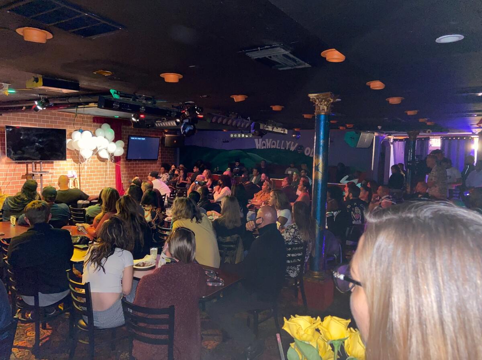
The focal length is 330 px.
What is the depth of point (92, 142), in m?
8.902
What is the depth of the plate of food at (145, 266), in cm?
311.5
